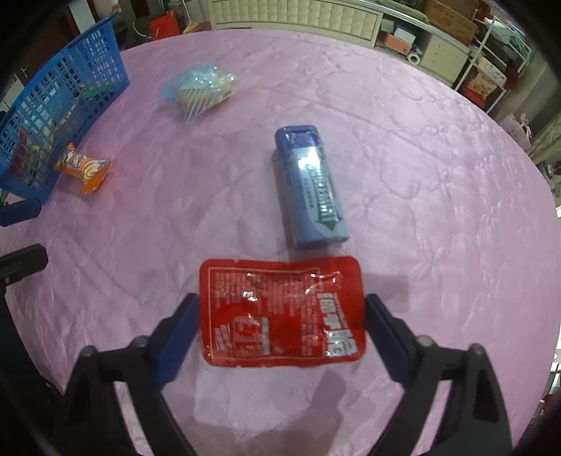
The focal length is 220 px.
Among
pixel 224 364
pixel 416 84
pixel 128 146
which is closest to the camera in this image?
pixel 224 364

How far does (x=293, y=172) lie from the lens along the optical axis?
0.119 metres

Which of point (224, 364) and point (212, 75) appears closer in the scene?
point (224, 364)

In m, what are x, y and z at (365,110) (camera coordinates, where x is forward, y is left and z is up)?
(0.163, -0.077, 0.118)

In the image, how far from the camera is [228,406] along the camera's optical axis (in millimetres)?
97

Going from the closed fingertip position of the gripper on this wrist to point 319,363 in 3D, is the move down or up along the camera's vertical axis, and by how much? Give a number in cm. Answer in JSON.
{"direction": "down", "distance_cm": 2.9}

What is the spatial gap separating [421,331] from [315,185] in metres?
0.116

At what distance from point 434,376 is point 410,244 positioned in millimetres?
98

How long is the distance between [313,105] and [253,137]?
6.5 centimetres

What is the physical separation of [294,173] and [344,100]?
116mm

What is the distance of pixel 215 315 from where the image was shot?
10.3cm

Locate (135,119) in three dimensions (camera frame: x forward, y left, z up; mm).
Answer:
(166, 159, 128)

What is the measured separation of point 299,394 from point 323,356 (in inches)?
1.27

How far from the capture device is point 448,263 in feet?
0.398

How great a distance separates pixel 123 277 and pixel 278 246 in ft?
0.365

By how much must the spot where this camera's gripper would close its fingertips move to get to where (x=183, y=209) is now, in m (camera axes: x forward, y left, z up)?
(0.004, 0.067, 0.056)

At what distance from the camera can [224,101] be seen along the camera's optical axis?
0.541 ft

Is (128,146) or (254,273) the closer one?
(254,273)

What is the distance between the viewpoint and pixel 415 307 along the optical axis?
0.374ft

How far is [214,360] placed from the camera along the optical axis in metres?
0.097

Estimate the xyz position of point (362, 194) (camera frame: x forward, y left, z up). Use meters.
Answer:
(0.137, -0.054, 0.029)

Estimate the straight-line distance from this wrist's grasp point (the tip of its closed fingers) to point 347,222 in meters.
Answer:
0.061

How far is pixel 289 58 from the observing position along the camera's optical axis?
19.2 cm

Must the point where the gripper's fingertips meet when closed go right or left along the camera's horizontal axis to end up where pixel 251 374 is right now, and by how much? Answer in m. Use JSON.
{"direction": "left", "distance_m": 0.019}

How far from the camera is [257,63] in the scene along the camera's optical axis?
0.615 feet

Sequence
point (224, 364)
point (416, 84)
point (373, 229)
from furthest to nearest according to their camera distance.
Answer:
1. point (416, 84)
2. point (373, 229)
3. point (224, 364)

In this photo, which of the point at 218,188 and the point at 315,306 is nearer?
the point at 315,306
